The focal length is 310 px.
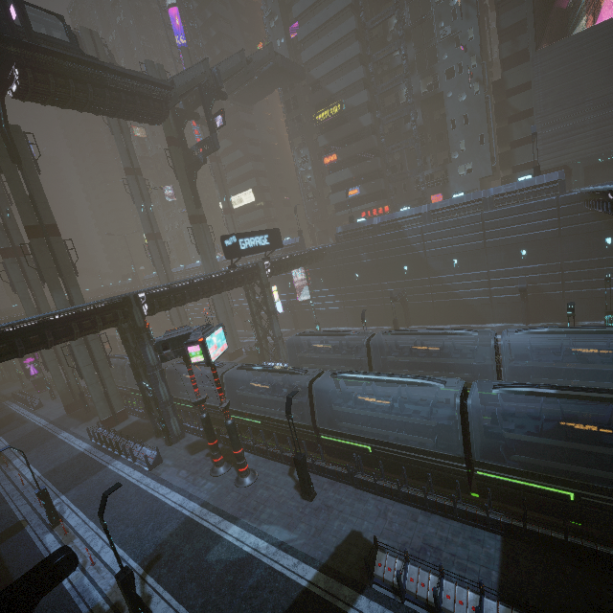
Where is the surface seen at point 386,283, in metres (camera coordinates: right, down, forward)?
(10.16, -2.86, 38.94)

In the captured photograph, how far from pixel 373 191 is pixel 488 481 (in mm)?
41273

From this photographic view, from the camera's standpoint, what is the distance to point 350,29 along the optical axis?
41.7 metres

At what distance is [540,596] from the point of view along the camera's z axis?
10.0m

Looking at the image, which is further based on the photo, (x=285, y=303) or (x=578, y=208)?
(x=285, y=303)

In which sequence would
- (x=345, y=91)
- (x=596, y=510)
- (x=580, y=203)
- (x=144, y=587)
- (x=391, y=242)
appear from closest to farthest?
(x=596, y=510) → (x=144, y=587) → (x=580, y=203) → (x=391, y=242) → (x=345, y=91)

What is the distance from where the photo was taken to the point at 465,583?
426 inches

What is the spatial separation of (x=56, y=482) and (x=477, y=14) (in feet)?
207

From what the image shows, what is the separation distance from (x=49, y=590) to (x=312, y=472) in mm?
11696

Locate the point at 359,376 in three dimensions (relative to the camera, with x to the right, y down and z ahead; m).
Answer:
(2.94, 3.89, 16.94)

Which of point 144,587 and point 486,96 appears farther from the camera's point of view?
point 486,96

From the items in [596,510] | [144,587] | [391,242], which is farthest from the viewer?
[391,242]

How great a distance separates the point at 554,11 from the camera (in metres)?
44.9

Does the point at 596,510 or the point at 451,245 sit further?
the point at 451,245

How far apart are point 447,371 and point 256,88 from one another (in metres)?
50.8

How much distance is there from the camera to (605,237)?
87.5 ft

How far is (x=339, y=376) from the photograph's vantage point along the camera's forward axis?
17734mm

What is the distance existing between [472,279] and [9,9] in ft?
143

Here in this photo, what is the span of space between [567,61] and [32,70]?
4927cm

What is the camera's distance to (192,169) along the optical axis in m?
36.0

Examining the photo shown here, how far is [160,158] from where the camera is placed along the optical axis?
7531cm

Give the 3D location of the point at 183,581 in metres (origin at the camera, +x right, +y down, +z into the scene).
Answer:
(-5.28, 11.81, 13.15)

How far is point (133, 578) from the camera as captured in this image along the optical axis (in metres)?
11.4
